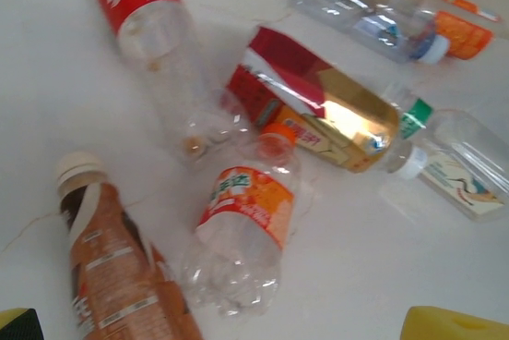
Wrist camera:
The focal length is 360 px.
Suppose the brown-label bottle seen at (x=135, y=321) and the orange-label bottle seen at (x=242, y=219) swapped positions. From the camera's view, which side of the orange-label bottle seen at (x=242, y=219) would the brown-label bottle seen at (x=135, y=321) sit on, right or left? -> right
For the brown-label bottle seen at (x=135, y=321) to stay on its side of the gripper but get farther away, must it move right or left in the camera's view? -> left
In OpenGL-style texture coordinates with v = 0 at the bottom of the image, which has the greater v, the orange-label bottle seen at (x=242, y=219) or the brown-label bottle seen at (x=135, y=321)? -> the orange-label bottle
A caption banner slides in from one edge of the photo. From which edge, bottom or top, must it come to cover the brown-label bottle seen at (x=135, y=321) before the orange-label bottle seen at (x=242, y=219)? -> bottom
